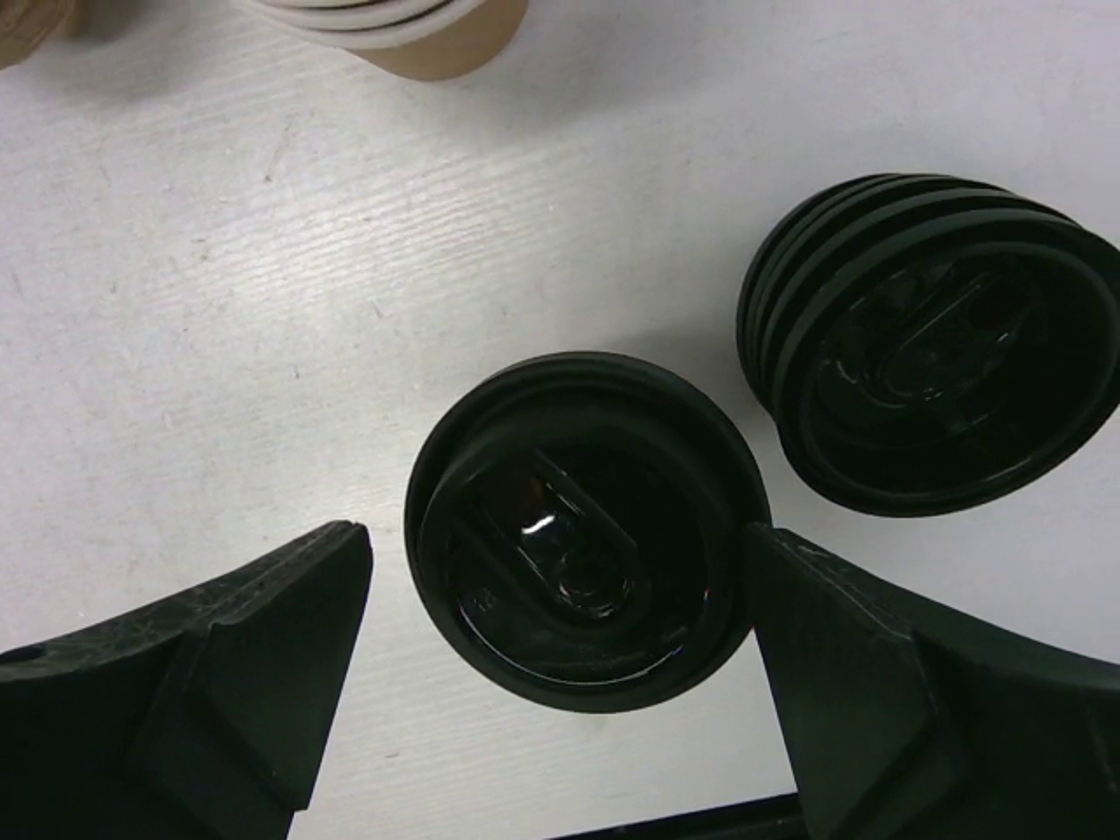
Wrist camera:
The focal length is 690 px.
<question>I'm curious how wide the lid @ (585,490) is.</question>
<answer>6.9 centimeters</answer>
